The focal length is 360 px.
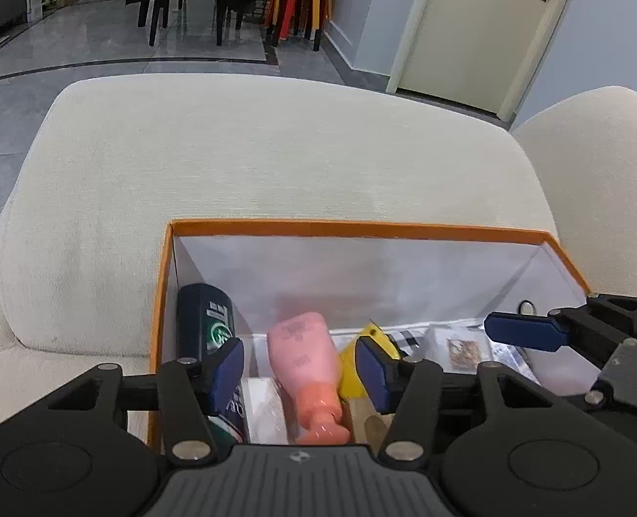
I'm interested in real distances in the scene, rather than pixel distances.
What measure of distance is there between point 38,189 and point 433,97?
75.97 inches

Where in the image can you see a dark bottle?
(205, 320)

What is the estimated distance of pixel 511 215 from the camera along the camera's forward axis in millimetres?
369

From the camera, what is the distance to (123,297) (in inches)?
9.70

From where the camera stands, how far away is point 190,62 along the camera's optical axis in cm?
148.2

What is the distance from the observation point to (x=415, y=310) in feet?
0.985

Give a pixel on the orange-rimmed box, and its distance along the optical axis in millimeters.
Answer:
(356, 227), 216 millimeters

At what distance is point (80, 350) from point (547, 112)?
2.066 feet

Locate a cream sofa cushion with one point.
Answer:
(249, 153)

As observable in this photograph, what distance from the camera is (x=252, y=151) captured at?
305 mm

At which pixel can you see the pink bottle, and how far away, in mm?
(305, 362), 215 mm

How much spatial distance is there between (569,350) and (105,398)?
0.316m

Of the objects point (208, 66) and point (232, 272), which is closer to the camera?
point (232, 272)

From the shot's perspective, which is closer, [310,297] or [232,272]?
[232,272]

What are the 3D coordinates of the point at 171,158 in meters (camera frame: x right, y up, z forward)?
(-0.124, 0.085, 0.282)

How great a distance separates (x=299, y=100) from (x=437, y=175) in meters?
0.162

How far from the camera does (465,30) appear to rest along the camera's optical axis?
143.4 centimetres

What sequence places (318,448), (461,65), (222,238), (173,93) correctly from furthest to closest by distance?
1. (461,65)
2. (173,93)
3. (222,238)
4. (318,448)

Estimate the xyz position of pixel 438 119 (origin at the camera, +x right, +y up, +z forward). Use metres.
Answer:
(0.148, 0.169, 0.406)

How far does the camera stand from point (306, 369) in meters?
0.212

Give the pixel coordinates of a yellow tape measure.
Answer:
(348, 374)

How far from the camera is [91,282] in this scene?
0.787 ft
